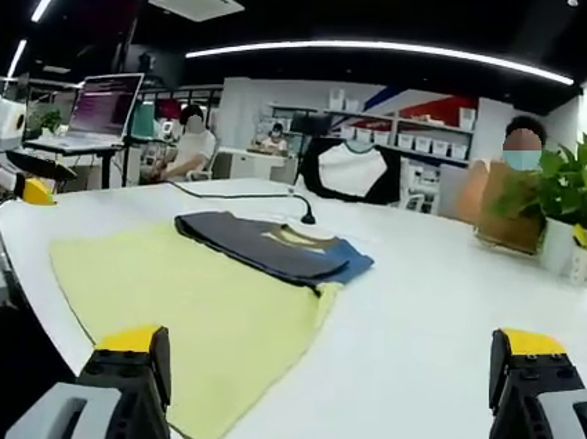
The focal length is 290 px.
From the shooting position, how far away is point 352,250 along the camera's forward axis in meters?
0.50

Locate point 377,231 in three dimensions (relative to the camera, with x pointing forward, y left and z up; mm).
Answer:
(714, -211, -31)

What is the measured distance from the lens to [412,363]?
228mm

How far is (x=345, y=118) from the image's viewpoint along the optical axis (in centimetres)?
522.5

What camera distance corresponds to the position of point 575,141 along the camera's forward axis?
2.46m

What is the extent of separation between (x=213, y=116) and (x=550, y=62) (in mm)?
6665

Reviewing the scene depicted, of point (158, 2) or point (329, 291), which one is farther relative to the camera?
point (158, 2)

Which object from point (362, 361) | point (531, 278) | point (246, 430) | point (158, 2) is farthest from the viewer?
point (158, 2)

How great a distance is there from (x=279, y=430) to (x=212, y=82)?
7297 millimetres

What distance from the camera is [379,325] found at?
0.29 metres

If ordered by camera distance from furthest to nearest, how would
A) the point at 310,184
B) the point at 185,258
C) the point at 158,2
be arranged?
the point at 158,2 > the point at 310,184 > the point at 185,258

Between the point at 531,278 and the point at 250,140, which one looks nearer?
the point at 531,278

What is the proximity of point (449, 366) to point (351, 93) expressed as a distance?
18.429ft

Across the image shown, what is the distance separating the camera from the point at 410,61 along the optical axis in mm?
4181

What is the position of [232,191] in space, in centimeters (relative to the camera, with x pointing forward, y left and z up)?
(97.3, 20.7, 9.4)

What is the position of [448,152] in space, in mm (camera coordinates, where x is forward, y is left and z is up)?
(4405, -2636, 1138)

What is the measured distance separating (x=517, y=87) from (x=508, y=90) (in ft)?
0.64

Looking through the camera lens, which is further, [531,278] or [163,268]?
[531,278]

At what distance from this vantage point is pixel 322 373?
215 mm

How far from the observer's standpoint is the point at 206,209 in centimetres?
69.0

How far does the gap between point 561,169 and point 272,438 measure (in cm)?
78.1

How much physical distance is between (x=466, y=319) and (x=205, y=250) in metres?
0.38

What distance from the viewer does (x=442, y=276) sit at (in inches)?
17.69
